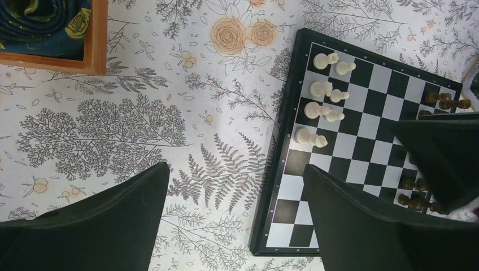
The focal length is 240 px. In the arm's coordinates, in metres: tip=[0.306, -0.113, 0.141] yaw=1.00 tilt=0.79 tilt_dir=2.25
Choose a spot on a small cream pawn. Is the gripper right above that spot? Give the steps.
Small cream pawn: pixel (321, 87)
Spot straight below the gripper: (202, 140)
Offset right in the picture ≈ 0.127 m
Offset up in the picture ≈ 0.059 m
Picture right, in the arm's axes = (cos(yaw), sin(yaw)) = (cos(1.00), sin(1.00)) = (0.540, 0.841)
Picture up, in the arm's axes = (-sin(yaw), cos(yaw)) = (-0.841, 0.540)
Move = offset right × picture right + offset up × picture up = 0.127 × (0.540, 0.841) + 0.059 × (-0.841, 0.540) = (0.019, 0.139) m
Goal = tip + move = (0.306, -0.113) + (0.019, 0.139) = (0.325, 0.026) m
Length of the move = √(0.019² + 0.139²) = 0.140 m
Lined up (within 0.02 m)? 0.140 ≥ 0.02, so no
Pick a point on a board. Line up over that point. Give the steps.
Board: pixel (363, 156)
Spot straight below the gripper: (202, 140)
Offset right in the picture ≈ 0.213 m
Offset up in the picture ≈ -0.028 m
Picture right, in the arm's axes = (cos(yaw), sin(yaw)) = (cos(1.00), sin(1.00)) = (0.540, 0.841)
Picture up, in the arm's axes = (-sin(yaw), cos(yaw)) = (-0.841, 0.540)
Move = offset right × picture right + offset up × picture up = 0.213 × (0.540, 0.841) + (-0.028) × (-0.841, 0.540) = (0.139, 0.164) m
Goal = tip + move = (0.306, -0.113) + (0.139, 0.164) = (0.445, 0.051) m
Length of the move = √(0.139² + 0.164²) = 0.215 m
Lined up to begin with (within 0.02 m)? 0.215 ≥ 0.02, so no
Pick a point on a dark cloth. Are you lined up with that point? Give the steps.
Dark cloth: pixel (44, 25)
Spot straight below the gripper: (202, 140)
Offset right in the picture ≈ -0.129 m
Offset up in the picture ≈ 0.100 m
Picture right, in the arm's axes = (cos(yaw), sin(yaw)) = (cos(1.00), sin(1.00)) = (0.540, 0.841)
Picture up, in the arm's axes = (-sin(yaw), cos(yaw)) = (-0.841, 0.540)
Move = offset right × picture right + offset up × picture up = -0.129 × (0.540, 0.841) + 0.100 × (-0.841, 0.540) = (-0.154, -0.054) m
Goal = tip + move = (0.306, -0.113) + (-0.154, -0.054) = (0.152, -0.167) m
Length of the move = √((-0.154)² + (-0.054)²) = 0.163 m
Lined up (within 0.02 m)? 0.163 ≥ 0.02, so no
